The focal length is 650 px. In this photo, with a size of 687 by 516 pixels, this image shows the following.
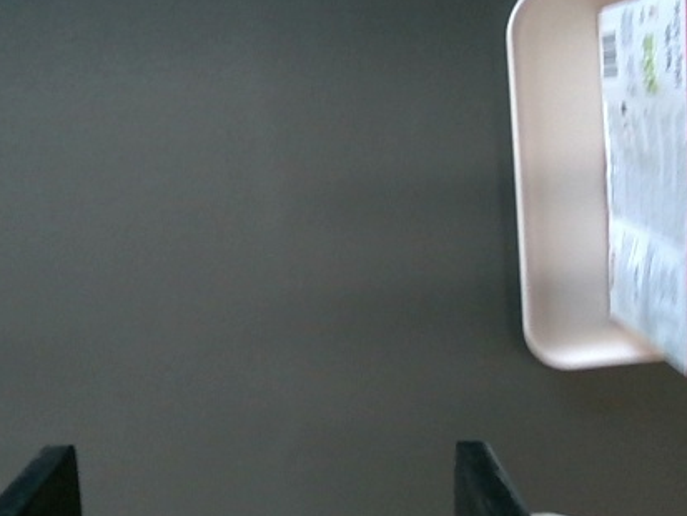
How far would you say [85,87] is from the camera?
0.43 meters

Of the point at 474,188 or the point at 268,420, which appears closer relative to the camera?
the point at 474,188

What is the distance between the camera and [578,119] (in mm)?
444

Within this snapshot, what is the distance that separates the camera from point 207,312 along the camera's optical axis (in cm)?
46.8

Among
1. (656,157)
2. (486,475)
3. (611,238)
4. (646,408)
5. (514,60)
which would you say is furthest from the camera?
(646,408)

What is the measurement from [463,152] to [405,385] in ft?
0.57

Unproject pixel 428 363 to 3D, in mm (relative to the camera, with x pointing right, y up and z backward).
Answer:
(62, -78, -482)

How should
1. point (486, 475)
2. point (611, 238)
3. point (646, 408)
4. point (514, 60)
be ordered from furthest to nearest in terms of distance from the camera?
1. point (646, 408)
2. point (611, 238)
3. point (514, 60)
4. point (486, 475)

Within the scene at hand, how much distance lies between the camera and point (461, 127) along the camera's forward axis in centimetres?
44.4

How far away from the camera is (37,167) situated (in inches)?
17.32

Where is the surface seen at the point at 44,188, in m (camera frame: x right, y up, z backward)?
(-0.212, 0.049, -0.444)

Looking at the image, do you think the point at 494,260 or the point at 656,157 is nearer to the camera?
the point at 656,157

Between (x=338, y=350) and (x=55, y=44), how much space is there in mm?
291

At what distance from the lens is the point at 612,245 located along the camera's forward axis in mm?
464

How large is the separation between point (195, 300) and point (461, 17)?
0.27 metres

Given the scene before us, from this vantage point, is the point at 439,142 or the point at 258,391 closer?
the point at 439,142

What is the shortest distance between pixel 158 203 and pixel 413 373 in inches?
8.76

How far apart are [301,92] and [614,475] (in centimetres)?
37.1

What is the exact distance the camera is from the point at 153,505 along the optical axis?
0.50 metres

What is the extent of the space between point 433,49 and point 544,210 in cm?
13.6

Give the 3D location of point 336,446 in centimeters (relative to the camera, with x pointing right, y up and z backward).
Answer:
(-0.6, -14.3, -49.5)

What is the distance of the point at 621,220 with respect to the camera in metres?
0.45

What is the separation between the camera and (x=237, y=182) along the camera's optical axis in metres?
0.45
